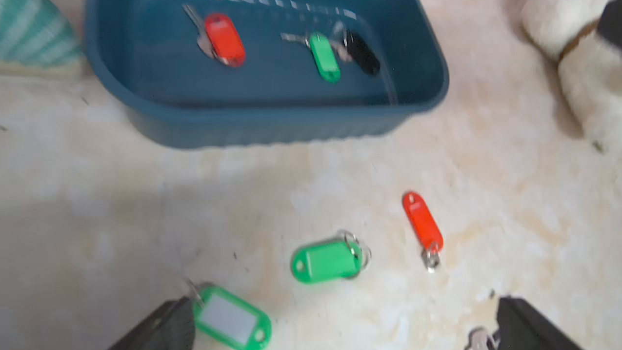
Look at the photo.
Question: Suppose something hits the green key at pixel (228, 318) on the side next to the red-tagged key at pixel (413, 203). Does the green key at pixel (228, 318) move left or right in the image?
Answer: Left

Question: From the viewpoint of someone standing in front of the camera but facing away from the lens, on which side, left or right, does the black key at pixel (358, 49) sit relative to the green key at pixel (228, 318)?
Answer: Right

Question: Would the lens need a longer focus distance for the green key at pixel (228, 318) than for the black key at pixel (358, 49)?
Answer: No

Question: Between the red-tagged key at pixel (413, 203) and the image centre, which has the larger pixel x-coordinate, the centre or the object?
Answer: The object

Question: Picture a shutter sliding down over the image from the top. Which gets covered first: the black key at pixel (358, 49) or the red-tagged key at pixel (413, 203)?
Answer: The black key

